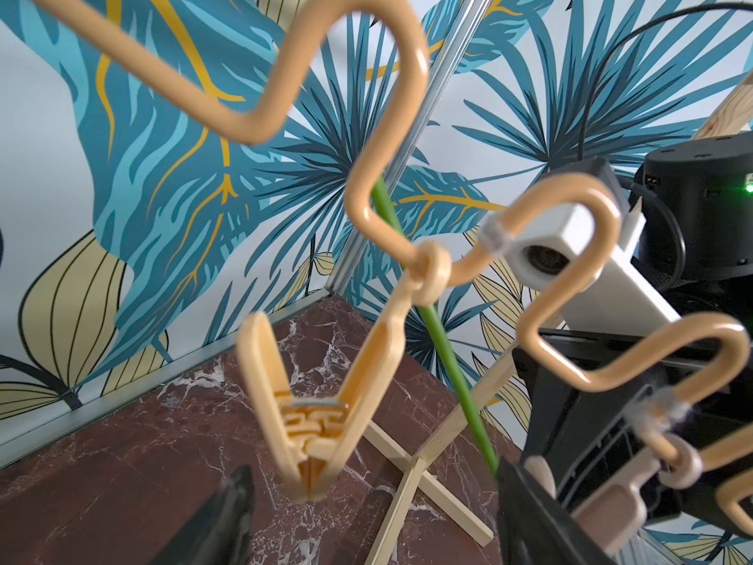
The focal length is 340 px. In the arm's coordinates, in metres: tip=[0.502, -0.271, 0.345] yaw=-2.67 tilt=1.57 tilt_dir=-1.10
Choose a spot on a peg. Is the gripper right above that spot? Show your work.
Peg: pixel (313, 403)
Spot straight below the gripper: below the image
Offset right in the image ≈ -0.026 m
Offset up in the image ≈ 0.002 m
Image right, in the arm's axes = (cos(yaw), sin(yaw)) = (cos(-2.67), sin(-2.67)) = (-0.891, -0.454)
Image up, in the arm's axes = (-sin(yaw), cos(yaw)) = (0.454, -0.891)
Move = offset right · image right + offset up · image up = -0.026 · (-0.891, -0.454) + 0.002 · (0.454, -0.891) = (0.024, 0.010) m
New position = tip + move = (0.502, -0.271) + (0.024, 0.010) = (0.526, -0.261) m
Length of the move = √(0.024² + 0.010²) = 0.026 m
Lined up (within 0.02 m)? 0.026 ≥ 0.02, so no
